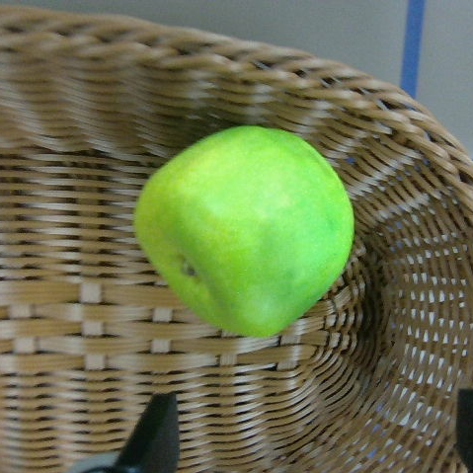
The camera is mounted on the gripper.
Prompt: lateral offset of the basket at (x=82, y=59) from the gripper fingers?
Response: 81 millimeters left

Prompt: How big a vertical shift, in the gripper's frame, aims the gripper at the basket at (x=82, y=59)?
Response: 119 millimeters up

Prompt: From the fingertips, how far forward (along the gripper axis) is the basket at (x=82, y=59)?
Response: 12 millimeters

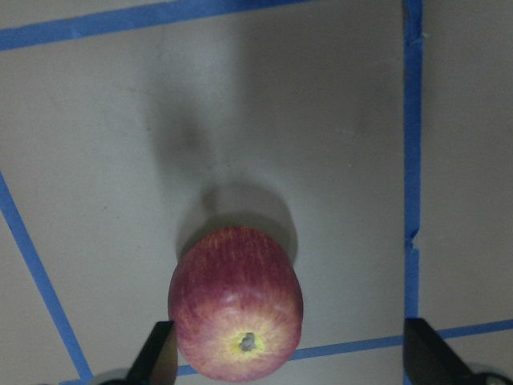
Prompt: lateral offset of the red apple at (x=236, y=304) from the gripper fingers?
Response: 23 millimeters left

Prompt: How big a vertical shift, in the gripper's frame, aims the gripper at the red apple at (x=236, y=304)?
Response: 2 millimeters up

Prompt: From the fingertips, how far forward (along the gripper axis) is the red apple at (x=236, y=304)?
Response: 20 millimeters

